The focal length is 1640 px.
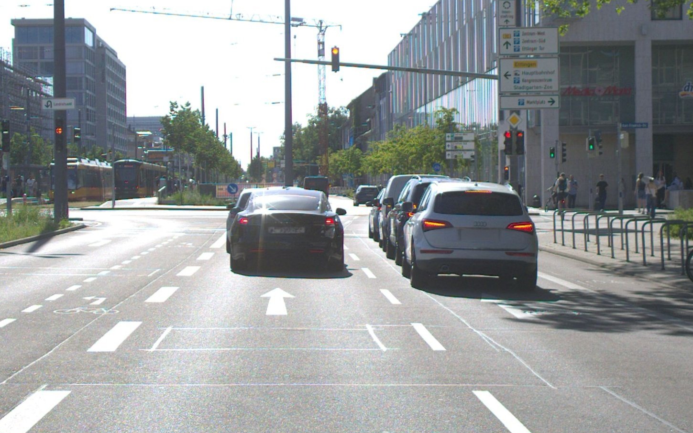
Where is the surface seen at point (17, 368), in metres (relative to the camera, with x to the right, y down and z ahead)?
(-2.74, 1.26, 13.59)

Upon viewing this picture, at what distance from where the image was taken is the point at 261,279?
26058mm

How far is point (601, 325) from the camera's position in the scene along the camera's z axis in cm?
1875

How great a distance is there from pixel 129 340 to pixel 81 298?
5.53m

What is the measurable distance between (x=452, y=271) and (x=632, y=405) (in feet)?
41.6

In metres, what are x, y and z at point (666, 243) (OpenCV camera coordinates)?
(7.65, 0.65, 39.41)

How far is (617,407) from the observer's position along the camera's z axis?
449 inches

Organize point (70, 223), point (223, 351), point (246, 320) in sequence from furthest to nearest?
point (70, 223), point (246, 320), point (223, 351)

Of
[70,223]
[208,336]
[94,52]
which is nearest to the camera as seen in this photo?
[208,336]

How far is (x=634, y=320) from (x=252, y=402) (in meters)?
8.78

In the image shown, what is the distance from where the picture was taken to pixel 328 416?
11.0m

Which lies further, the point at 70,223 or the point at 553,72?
the point at 553,72

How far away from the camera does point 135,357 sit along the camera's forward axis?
1465 cm

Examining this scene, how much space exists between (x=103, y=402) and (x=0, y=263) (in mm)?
18576

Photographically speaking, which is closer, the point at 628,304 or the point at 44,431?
the point at 44,431

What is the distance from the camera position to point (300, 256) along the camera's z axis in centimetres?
2775

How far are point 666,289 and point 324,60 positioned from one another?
1229 inches

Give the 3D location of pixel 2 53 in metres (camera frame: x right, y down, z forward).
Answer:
(-8.41, -3.97, 39.88)

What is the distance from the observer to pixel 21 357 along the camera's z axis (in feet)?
47.6

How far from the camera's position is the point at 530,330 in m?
17.9

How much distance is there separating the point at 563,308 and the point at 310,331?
5062 mm

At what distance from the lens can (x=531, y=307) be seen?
68.6 ft

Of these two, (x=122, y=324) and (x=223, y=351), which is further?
(x=122, y=324)
